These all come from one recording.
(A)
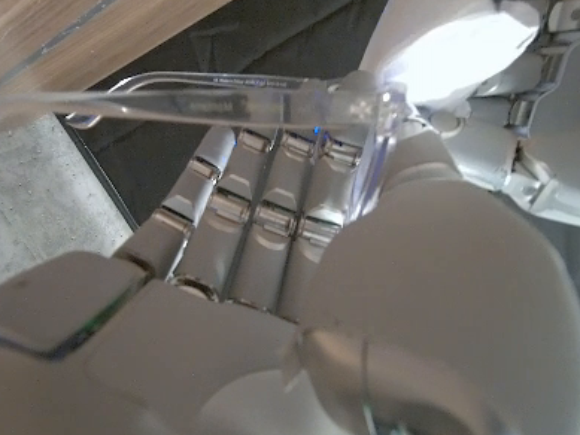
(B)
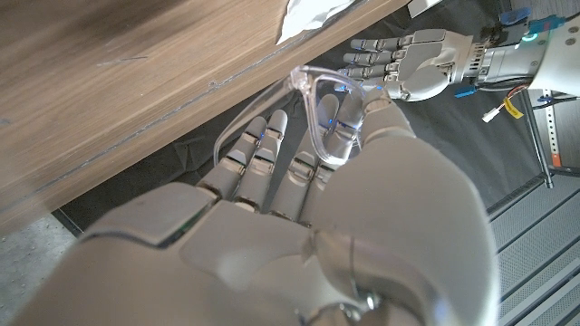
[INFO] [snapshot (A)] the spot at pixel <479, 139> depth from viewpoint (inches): 5.0
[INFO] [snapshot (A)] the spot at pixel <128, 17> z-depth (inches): 15.6
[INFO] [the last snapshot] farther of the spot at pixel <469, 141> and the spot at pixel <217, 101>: spot at pixel <469, 141>
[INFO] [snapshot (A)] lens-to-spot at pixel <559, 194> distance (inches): 4.7
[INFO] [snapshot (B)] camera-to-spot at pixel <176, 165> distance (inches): 24.8
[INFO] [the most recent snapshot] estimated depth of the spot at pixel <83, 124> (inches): 8.9
